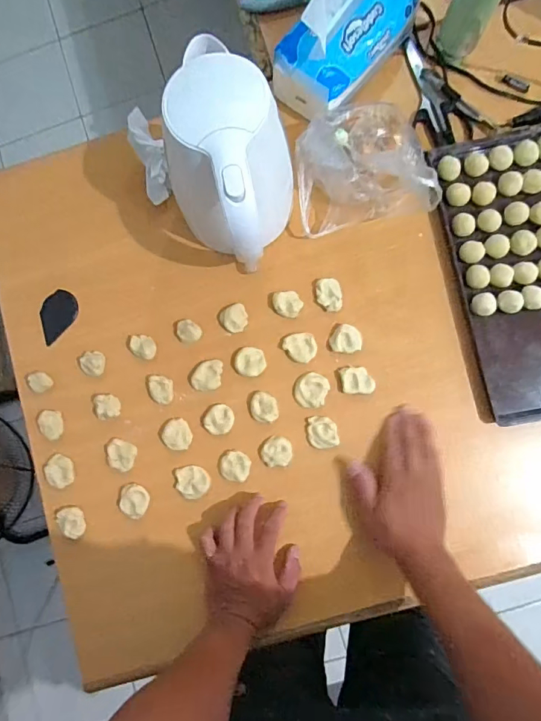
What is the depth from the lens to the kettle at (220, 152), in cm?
52.1
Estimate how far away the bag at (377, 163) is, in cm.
59.2
